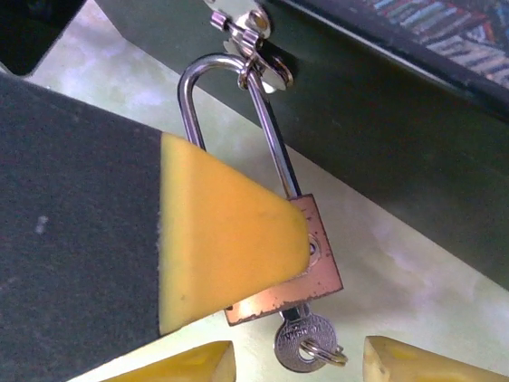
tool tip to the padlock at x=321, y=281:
0.9 in.
